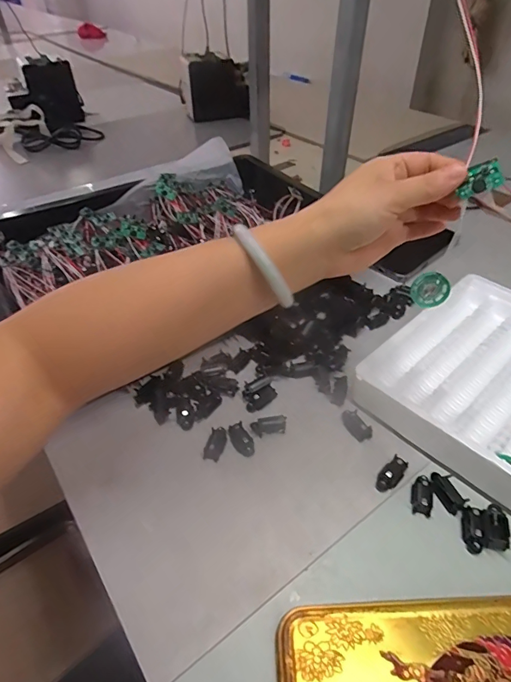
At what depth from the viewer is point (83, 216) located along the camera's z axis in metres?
0.607

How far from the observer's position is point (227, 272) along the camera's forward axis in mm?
283

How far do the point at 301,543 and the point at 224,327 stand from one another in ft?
0.623

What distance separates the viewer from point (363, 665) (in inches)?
10.92

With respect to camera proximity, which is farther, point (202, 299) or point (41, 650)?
point (41, 650)

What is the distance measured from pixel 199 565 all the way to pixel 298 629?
9.1cm

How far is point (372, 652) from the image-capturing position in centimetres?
28.2

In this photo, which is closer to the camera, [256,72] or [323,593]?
[323,593]

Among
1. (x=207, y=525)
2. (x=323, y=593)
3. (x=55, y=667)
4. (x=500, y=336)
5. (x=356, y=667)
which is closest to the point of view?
(x=356, y=667)

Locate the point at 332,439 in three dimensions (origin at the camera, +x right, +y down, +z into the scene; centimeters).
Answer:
(7.6, 9.7, 42.3)

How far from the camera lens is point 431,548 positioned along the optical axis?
0.348 metres

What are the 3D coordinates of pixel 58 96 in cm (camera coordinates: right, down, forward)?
(-55.9, -69.1, 121.1)

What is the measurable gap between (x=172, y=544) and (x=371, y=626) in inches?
6.38

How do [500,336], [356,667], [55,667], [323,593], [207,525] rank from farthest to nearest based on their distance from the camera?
[55,667] → [500,336] → [207,525] → [323,593] → [356,667]

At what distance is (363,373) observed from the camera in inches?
16.80

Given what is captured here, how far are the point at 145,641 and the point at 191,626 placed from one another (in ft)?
0.106

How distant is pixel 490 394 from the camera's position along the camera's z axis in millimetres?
424

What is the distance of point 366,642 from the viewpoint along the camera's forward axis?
0.940 feet

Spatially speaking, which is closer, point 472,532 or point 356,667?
point 356,667

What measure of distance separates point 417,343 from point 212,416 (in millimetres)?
238

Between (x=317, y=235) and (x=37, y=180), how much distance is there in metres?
1.099

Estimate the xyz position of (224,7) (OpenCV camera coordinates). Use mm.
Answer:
(-98, -1062, 1364)

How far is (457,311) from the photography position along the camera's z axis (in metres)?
0.509
